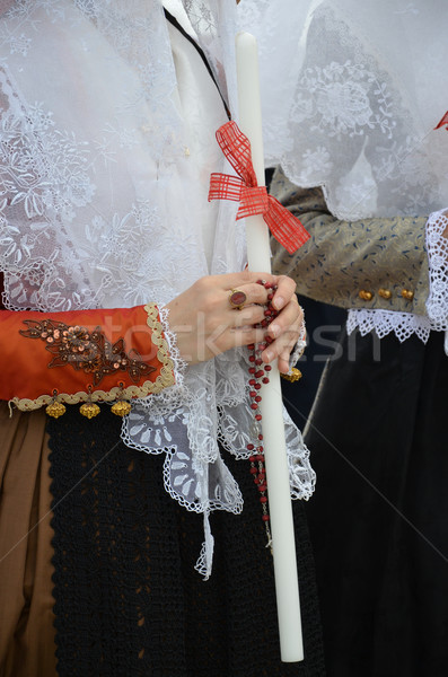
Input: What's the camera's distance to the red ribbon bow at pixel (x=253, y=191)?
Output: 1.13 metres.
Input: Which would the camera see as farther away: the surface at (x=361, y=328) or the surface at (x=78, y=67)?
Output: The surface at (x=361, y=328).
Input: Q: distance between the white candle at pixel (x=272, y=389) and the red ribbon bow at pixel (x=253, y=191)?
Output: 0.22 metres.
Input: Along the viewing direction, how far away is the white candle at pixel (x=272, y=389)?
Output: 1.15 metres.
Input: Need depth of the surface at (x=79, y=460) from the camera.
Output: 1.15 metres.
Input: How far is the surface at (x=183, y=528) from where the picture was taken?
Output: 1.20 metres.
